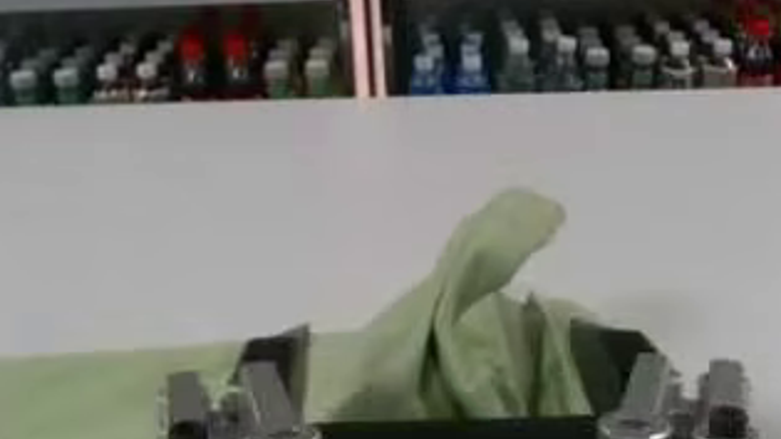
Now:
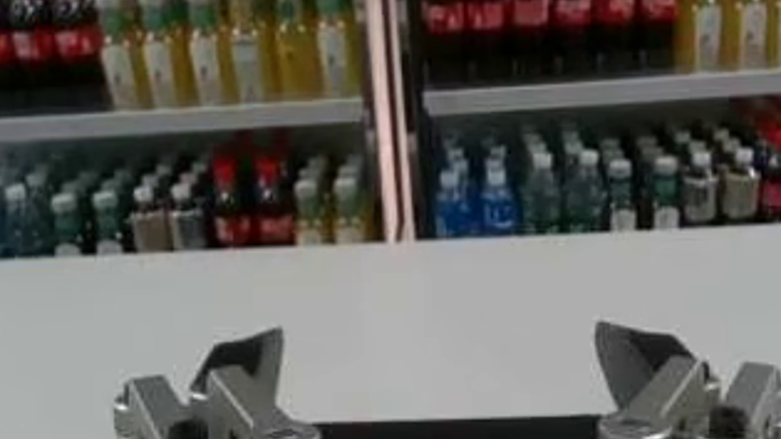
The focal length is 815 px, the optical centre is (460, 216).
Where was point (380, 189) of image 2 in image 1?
[353, 72]
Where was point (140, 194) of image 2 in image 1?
[103, 72]
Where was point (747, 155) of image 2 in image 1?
[726, 46]
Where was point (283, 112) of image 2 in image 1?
out of view
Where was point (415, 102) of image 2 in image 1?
out of view
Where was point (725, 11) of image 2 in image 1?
out of view
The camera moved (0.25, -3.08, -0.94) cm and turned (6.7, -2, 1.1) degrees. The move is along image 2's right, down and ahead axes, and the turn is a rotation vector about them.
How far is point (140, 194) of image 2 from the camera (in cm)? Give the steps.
Same point in image 1: (103, 72)
Lens distortion: small
With the camera's turn undone = (103, 72) rotated by (-6.7, 2, -1.1) degrees = (139, 176)
Parallax in y = 176 − 194 = -18 px
Pixels from centre = 176 − 216 = -40 px
Depth = (focal length × move down − pixels from centre × move ahead) / parallax = (815 × (-3.08) − (-40) × (-0.94)) / (-18) = (-2510.2 − 37.6) / (-18) = -2547.8 / (-18) = 141.5 cm
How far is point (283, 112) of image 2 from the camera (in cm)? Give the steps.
Same point in image 1: out of view, so can't triangulate
Depth ≈ 133.3 cm
